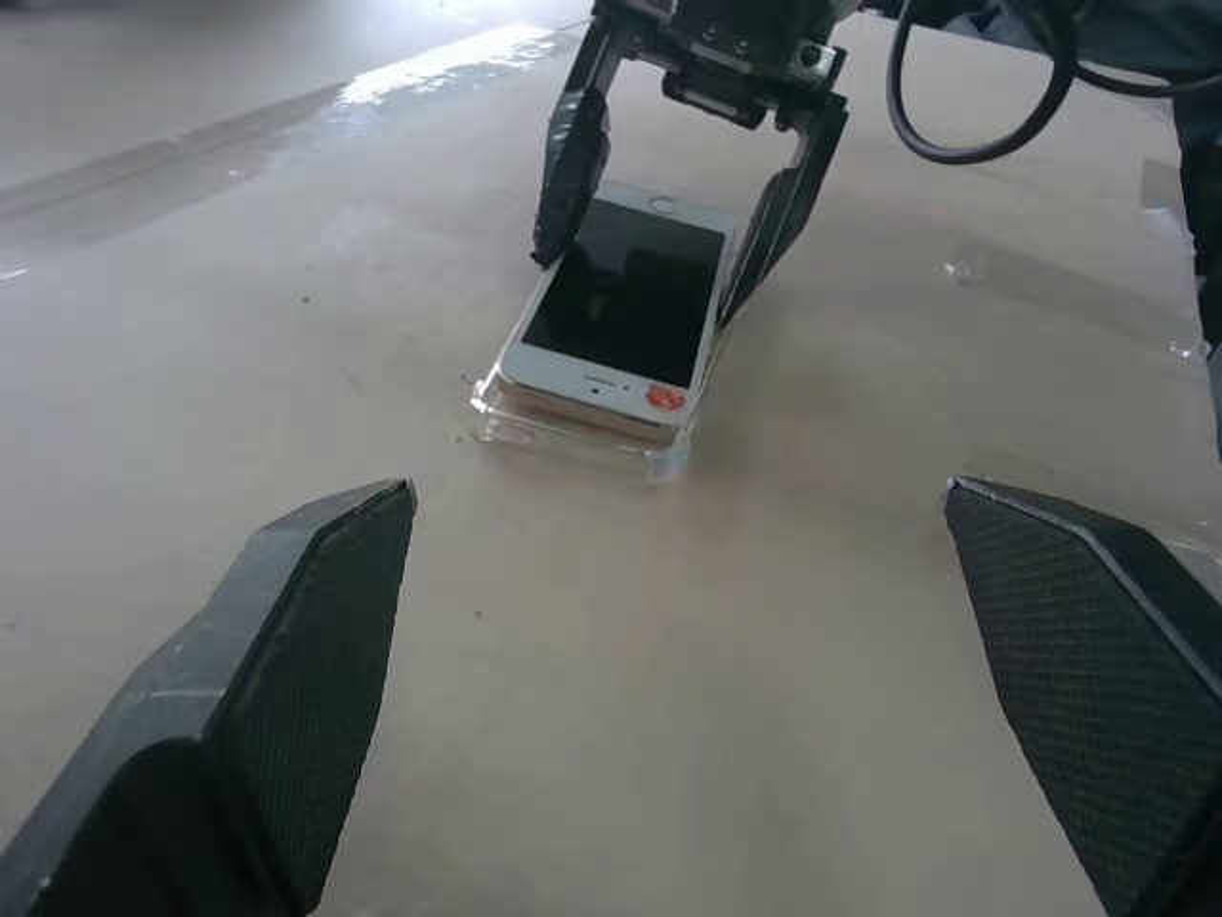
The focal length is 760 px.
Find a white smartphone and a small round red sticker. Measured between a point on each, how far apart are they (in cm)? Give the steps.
White smartphone: pixel (613, 335), depth ≈ 22.1 cm
Small round red sticker: pixel (669, 400), depth ≈ 20.5 cm
Gap in the image plane ≈ 2.5 cm
Depth gap = 22.1 - 20.5 = 1.6 cm
Distance = √(gap in the image plane² + depth gap²) = √(2.5² + 1.6²) = 3.0 cm
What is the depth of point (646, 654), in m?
0.152
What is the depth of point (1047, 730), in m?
0.078
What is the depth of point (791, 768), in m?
0.137
